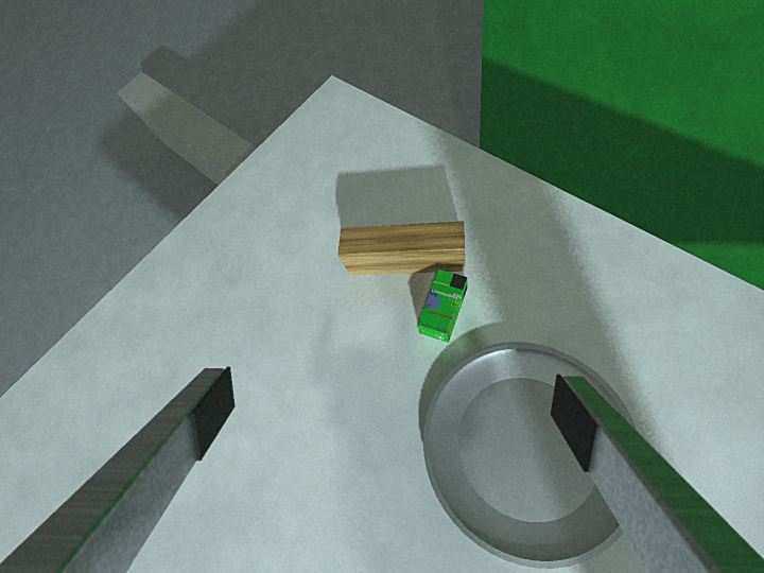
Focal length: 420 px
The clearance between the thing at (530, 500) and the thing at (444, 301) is 2 cm.
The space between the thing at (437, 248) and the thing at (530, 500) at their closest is 8 cm.
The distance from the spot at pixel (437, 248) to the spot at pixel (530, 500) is 20 cm.
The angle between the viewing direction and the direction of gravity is 26°.
